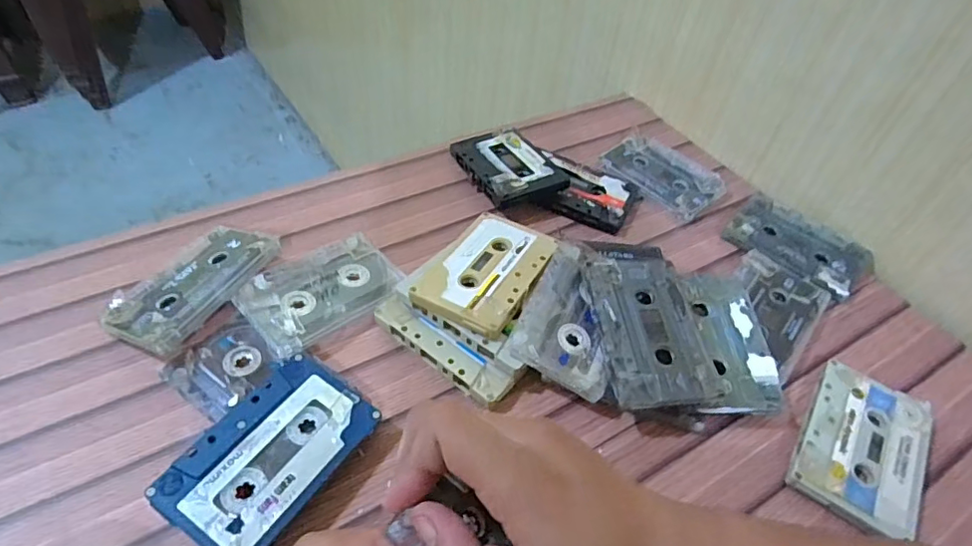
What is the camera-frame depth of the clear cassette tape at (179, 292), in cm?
35.8
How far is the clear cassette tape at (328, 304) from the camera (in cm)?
37.3
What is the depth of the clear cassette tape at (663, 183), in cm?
49.7
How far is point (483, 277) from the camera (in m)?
0.368
